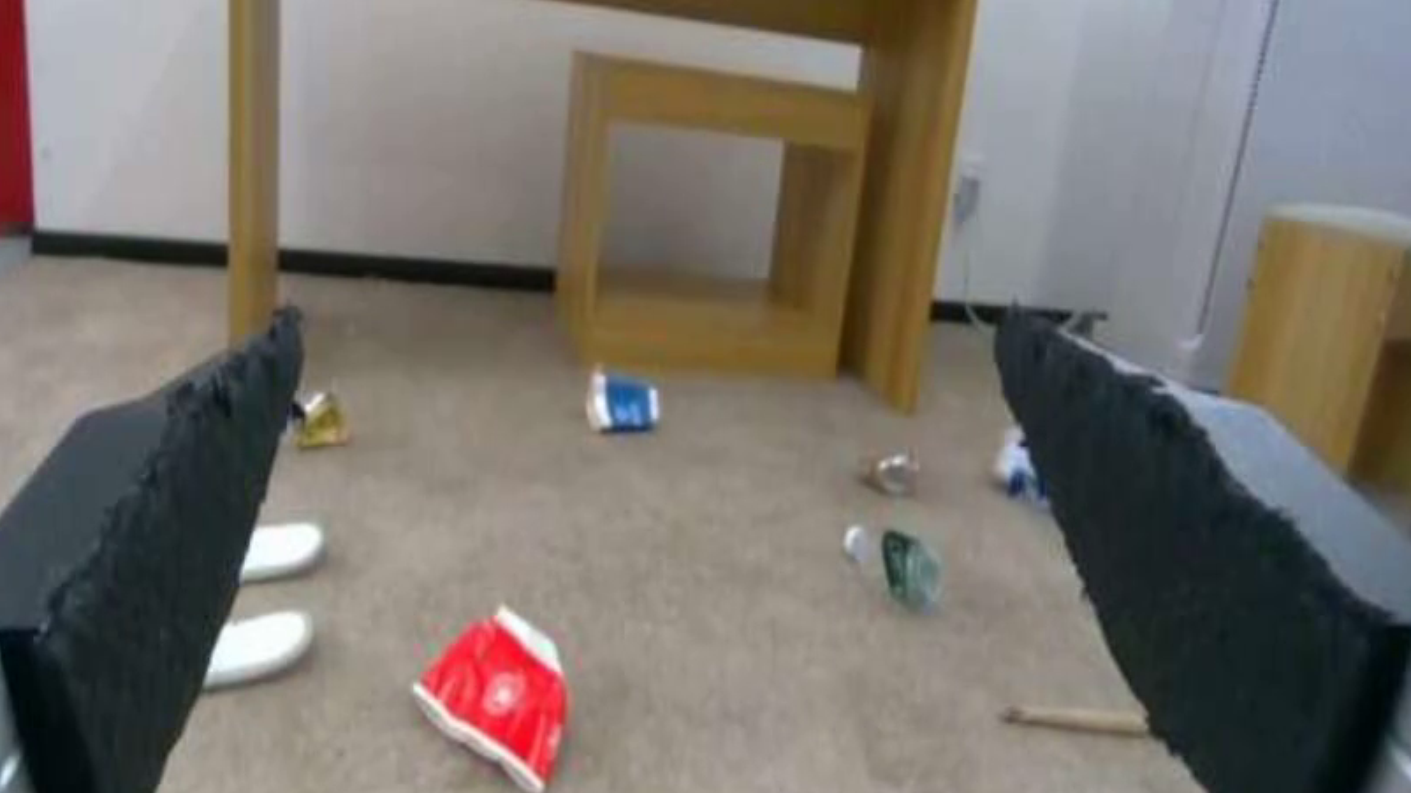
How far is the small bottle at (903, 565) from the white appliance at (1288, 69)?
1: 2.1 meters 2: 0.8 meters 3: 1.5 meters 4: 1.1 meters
3: 1.5 meters

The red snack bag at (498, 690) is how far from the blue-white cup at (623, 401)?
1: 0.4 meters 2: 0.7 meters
2: 0.7 meters

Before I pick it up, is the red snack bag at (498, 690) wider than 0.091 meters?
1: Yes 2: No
1: Yes

